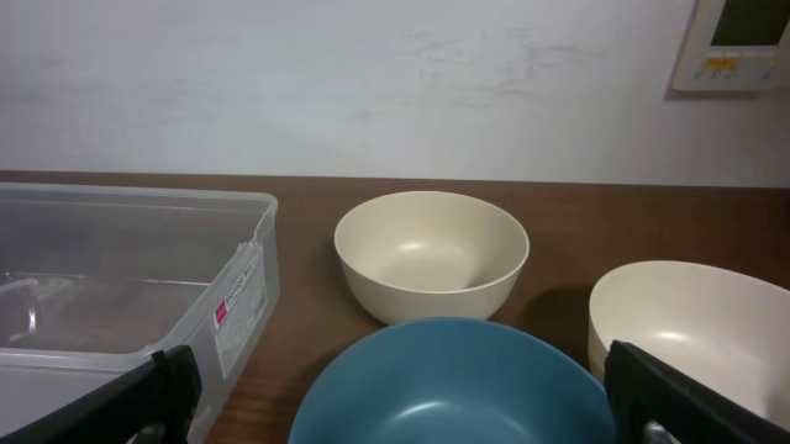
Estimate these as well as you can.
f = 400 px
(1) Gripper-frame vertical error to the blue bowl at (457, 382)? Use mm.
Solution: 136 down
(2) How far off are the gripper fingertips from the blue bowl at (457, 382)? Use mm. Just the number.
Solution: 189
